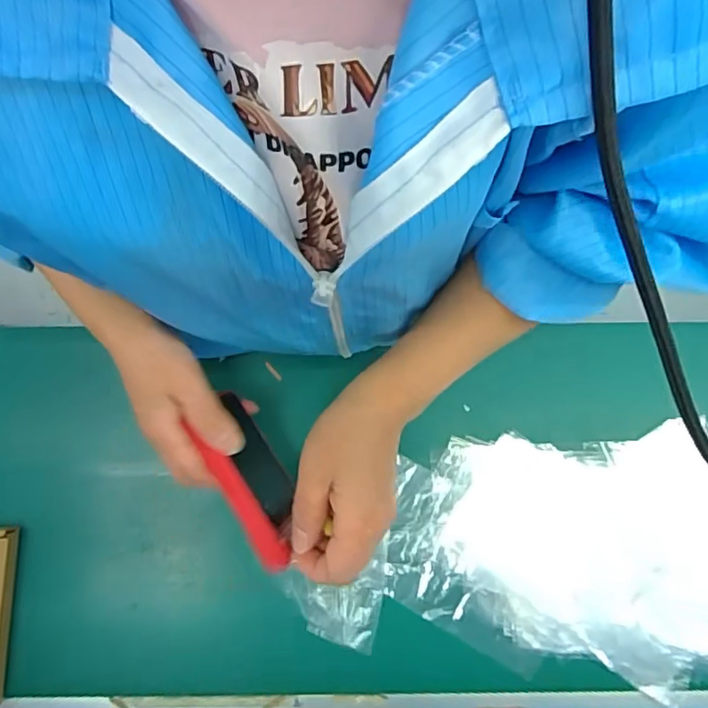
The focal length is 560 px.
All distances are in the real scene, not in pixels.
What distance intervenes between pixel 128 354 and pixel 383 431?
168mm

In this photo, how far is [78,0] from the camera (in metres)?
0.149

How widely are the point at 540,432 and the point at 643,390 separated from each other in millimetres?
103

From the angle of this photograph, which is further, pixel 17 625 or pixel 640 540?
pixel 640 540

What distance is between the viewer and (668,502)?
51.1 centimetres

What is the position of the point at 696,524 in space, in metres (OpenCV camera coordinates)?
(0.274, 0.137, 0.510)

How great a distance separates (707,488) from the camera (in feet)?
1.711

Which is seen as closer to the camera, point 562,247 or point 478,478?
point 562,247

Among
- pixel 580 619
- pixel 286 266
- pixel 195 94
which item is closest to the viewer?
pixel 195 94

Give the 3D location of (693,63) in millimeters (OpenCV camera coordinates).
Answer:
(87, -77, 157)

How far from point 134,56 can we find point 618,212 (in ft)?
0.511

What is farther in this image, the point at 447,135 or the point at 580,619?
the point at 580,619

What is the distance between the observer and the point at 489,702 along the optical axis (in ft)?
1.549

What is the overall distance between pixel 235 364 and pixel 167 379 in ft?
0.470

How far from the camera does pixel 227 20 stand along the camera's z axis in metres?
0.157

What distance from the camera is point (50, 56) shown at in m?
0.160

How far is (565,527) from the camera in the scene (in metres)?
0.496

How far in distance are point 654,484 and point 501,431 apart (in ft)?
0.426

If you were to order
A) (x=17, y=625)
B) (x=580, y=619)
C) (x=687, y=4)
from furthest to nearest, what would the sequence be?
(x=580, y=619)
(x=17, y=625)
(x=687, y=4)

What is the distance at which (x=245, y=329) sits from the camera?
0.318 meters

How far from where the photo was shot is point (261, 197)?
0.656 feet

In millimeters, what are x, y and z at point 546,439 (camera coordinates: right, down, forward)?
(160, 72, 515)

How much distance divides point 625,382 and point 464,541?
0.205 m
